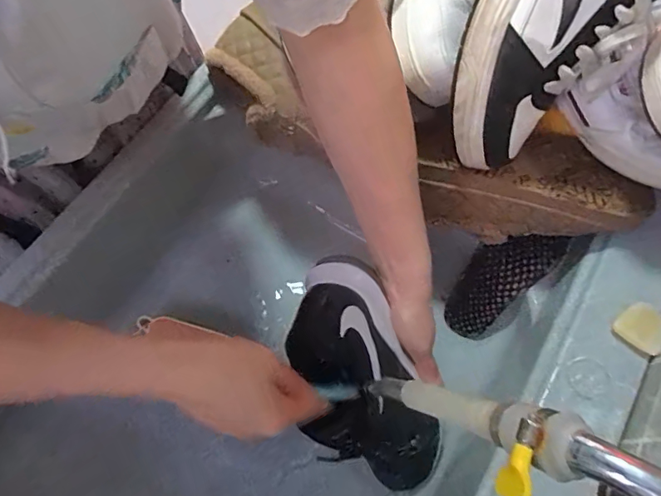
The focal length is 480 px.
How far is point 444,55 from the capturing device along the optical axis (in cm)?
41.9

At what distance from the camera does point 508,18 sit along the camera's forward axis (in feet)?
1.22

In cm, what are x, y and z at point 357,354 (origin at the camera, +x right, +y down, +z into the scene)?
(2.4, 9.3, 42.0)

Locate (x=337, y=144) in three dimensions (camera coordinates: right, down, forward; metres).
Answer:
(0.005, -0.084, 0.392)

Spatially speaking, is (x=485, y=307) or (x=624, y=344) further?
(x=485, y=307)

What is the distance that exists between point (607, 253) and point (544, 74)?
7.55 inches

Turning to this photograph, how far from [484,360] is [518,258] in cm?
13.3

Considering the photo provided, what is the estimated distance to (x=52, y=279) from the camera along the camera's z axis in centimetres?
49.9

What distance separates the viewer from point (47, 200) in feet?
1.64

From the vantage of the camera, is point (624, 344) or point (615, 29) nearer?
point (615, 29)

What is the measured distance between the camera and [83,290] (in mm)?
525

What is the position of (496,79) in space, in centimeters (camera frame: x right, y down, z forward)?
(13.5, -13.6, 39.2)

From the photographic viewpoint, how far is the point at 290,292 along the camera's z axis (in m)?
0.67

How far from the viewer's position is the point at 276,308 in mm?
659

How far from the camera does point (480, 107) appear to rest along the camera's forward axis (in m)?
0.40

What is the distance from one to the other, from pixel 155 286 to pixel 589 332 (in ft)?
1.55

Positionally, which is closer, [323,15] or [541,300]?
[323,15]

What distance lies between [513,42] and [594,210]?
172mm

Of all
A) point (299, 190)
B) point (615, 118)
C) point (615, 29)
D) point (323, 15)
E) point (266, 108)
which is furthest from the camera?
point (299, 190)

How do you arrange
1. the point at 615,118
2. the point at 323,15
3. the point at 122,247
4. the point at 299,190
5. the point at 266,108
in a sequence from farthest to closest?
the point at 299,190 → the point at 122,247 → the point at 266,108 → the point at 615,118 → the point at 323,15

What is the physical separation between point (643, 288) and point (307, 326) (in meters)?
0.32

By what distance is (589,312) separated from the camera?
445 mm

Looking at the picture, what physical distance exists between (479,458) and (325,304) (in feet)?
0.80
